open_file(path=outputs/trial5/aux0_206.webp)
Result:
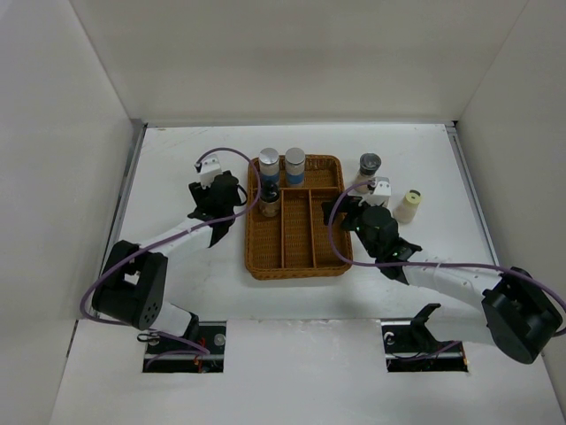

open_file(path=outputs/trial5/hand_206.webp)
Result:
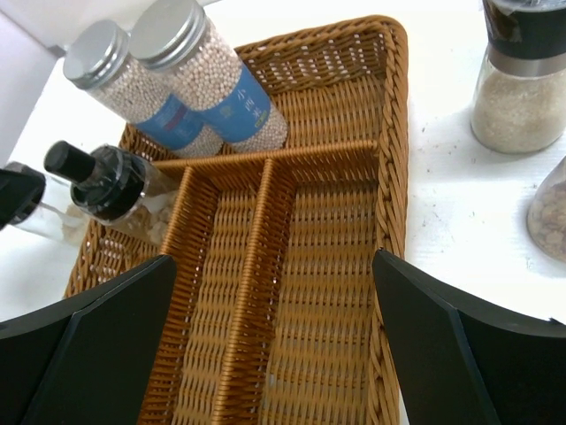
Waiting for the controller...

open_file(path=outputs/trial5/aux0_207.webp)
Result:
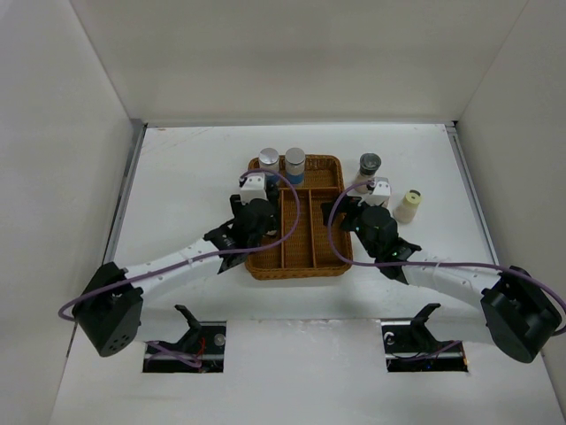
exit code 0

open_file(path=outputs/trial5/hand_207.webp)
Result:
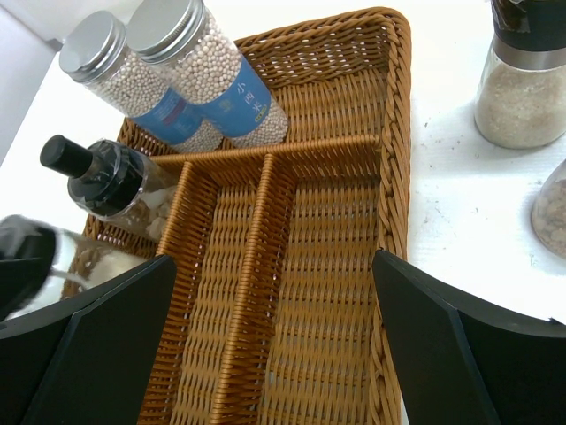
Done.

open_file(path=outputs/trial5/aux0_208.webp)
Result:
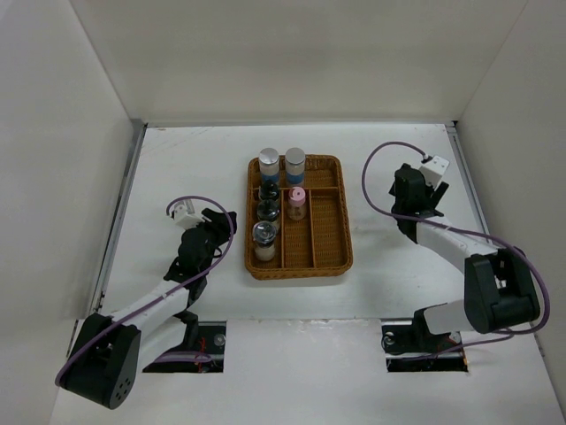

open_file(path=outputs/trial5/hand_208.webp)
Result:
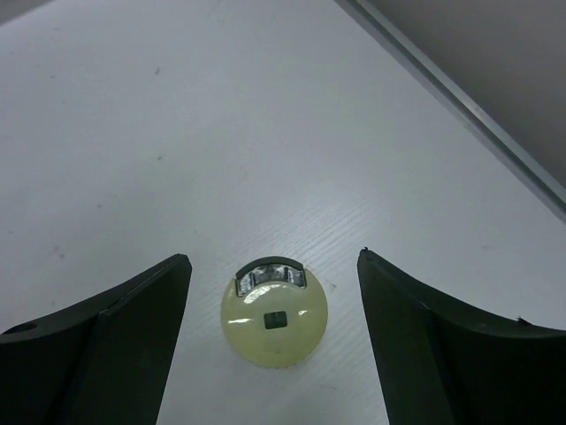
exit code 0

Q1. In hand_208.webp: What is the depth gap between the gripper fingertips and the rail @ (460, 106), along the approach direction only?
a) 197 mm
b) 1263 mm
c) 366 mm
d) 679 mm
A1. a)

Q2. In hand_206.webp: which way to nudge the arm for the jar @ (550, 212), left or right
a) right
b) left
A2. a)

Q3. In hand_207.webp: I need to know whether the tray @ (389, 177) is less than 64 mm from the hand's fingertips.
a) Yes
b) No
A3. b)

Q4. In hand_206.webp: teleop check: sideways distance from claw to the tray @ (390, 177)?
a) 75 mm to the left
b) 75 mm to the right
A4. b)

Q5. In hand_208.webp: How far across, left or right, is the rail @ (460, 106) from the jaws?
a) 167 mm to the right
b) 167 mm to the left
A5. a)

